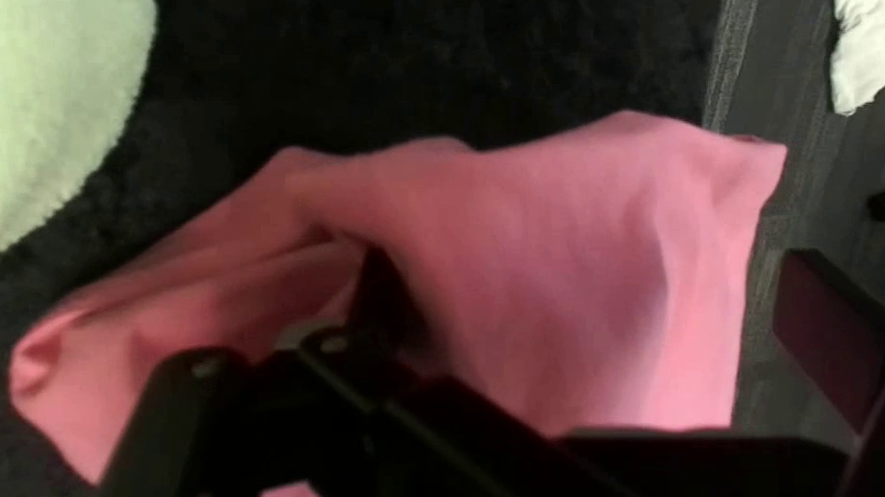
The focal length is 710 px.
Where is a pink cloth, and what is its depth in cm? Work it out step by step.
Position in the image: (568, 238)
Edge pixels: (35, 326), (745, 263)
Size in the image = √((745 − 35)² + (326 − 263)²) = 713 px
Actual size ≈ 17.5 cm
Distance = focal length × actual size / size in the image = 710 × 17.5 / 713 = 17.4 cm
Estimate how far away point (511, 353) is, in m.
0.153
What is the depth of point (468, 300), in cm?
14.9
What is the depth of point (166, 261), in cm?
16.3
